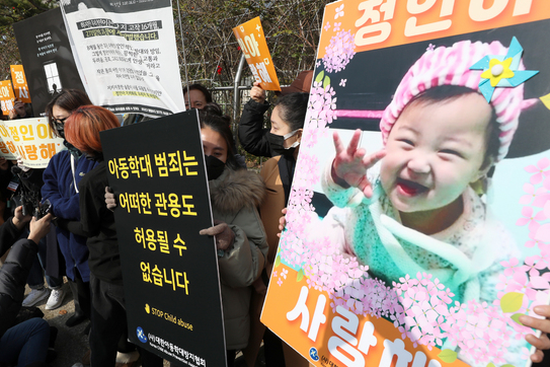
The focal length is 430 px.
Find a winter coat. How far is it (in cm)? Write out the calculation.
Pixel: (243, 251)
Edge pixels: (239, 170), (239, 349)
Span in the image = 349 - 170 = 179 px
Physical span ≈ 69.4 cm
Distance from the camera = focal length · physical span / span in the image = 430 · 69.4 / 179 = 166.7 cm
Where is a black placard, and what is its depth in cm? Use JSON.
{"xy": [168, 243], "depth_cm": 157.1}
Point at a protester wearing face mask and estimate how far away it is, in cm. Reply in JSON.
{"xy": [107, 271], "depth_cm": 198.0}
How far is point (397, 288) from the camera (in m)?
1.096
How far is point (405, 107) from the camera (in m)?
1.100
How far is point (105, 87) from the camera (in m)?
2.113
